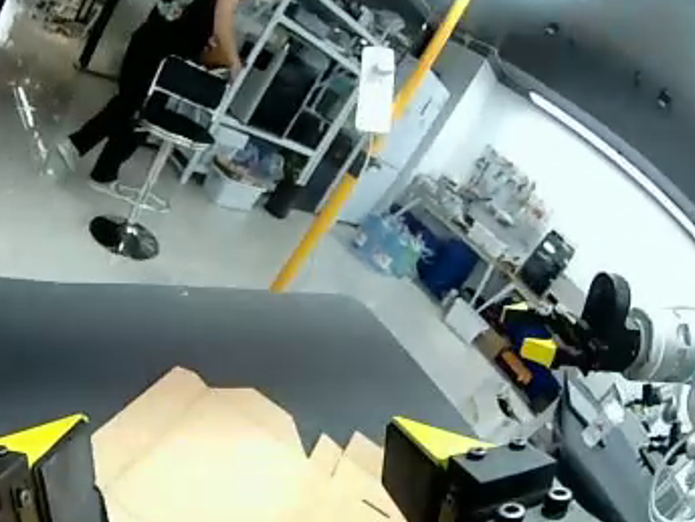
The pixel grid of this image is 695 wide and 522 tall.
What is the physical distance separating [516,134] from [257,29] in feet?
11.24

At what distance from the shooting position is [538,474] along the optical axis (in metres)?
0.08

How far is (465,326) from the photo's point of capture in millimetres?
4077

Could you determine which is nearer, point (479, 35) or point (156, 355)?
point (156, 355)

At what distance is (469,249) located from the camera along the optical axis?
14.952ft

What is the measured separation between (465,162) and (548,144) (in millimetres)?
1105

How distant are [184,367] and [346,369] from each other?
0.943 ft

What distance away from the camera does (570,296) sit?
4286mm

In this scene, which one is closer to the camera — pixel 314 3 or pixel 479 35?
pixel 314 3

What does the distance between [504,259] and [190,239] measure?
130.37 inches

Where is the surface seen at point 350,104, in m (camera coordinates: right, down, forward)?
(0.073, -1.361, 3.579)

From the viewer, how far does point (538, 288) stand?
13.634ft

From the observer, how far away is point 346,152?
13.391ft

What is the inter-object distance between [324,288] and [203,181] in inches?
49.07

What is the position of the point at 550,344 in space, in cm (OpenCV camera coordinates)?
(22.0, 8.4, 41.2)

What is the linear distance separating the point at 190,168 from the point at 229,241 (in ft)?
2.31

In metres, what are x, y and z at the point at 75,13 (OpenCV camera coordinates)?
(-3.078, -3.124, 3.779)

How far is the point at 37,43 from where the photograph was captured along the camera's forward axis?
373.4cm

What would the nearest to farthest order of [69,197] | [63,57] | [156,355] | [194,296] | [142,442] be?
[142,442] < [156,355] < [194,296] < [69,197] < [63,57]

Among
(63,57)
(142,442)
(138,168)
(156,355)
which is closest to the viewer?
(142,442)

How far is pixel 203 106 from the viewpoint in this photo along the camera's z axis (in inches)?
72.38

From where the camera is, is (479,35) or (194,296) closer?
(194,296)

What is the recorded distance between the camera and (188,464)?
329 millimetres
